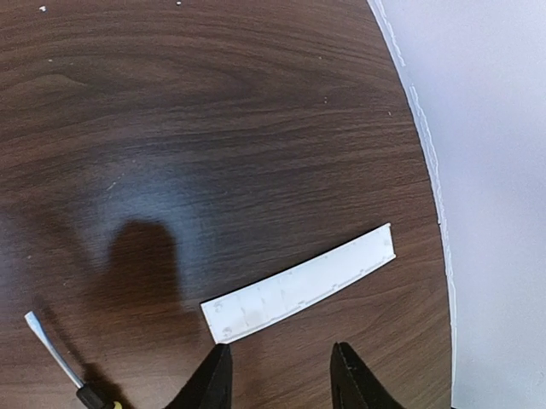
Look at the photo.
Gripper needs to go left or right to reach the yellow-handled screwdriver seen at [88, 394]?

left

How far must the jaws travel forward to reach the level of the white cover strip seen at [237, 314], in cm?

5.9cm

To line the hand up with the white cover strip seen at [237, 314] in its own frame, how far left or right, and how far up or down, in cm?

left by 2.5cm, then down by 3.9cm

